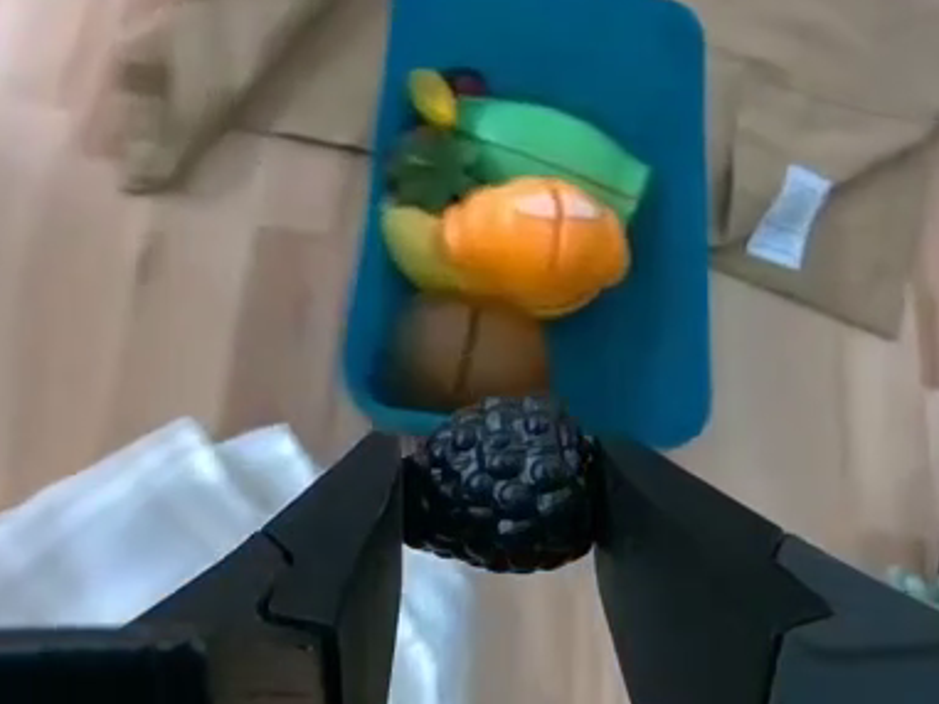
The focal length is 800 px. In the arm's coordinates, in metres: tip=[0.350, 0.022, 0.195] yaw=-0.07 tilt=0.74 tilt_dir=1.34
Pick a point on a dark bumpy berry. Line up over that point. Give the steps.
Dark bumpy berry: at (499, 473)
Going straight down, the gripper lands at: (510, 473)
Offset right in the image ~ -0.004 m
Offset up in the image ~ -0.002 m
Image right, in the arm's axes = (cos(yaw), sin(yaw)) = (cos(-0.07), sin(-0.07)) = (0.998, -0.070)
Image up, in the arm's axes = (-sin(yaw), cos(yaw)) = (0.070, 0.998)
Move = offset right * image right + offset up * image up = -0.004 * (0.998, -0.070) + (-0.002) * (0.070, 0.998) = (-0.004, -0.002) m
Target = tip + move = (0.350, 0.022) + (-0.004, -0.002) = (0.346, 0.020) m
Length of the move = sqrt((-0.004)**2 + (-0.002)**2) = 0.004 m
Lined up to begin with (within 0.02 m)? 0.004 < 0.02, so yes
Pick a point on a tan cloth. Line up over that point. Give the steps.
Tan cloth: at (834, 23)
Going straight down, the gripper lands at: (510, 473)
Offset right in the image ~ 0.230 m
Offset up in the image ~ 0.290 m
Image right, in the arm's axes = (cos(yaw), sin(yaw)) = (cos(-0.07), sin(-0.07)) = (0.998, -0.070)
Image up, in the arm's axes = (-sin(yaw), cos(yaw)) = (0.070, 0.998)
Move = offset right * image right + offset up * image up = 0.230 * (0.998, -0.070) + 0.290 * (0.070, 0.998) = (0.250, 0.273) m
Target = tip + move = (0.350, 0.022) + (0.250, 0.273) = (0.600, 0.295) m
Length of the move = sqrt(0.250**2 + 0.273**2) = 0.370 m
Lined up to begin with (within 0.02 m)? 0.370 >= 0.02, so no
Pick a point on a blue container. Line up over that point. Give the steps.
Blue container: at (587, 48)
Going straight down, the gripper lands at: (510, 473)
Offset right in the image ~ 0.075 m
Offset up in the image ~ 0.217 m
Image right, in the arm's axes = (cos(yaw), sin(yaw)) = (cos(-0.07), sin(-0.07)) = (0.998, -0.070)
Image up, in the arm's axes = (-sin(yaw), cos(yaw)) = (0.070, 0.998)
Move = offset right * image right + offset up * image up = 0.075 * (0.998, -0.070) + 0.217 * (0.070, 0.998) = (0.090, 0.211) m
Target = tip + move = (0.350, 0.022) + (0.090, 0.211) = (0.440, 0.233) m
Length of the move = sqrt(0.090**2 + 0.211**2) = 0.229 m
Lined up to begin with (within 0.02 m)? 0.229 >= 0.02, so no
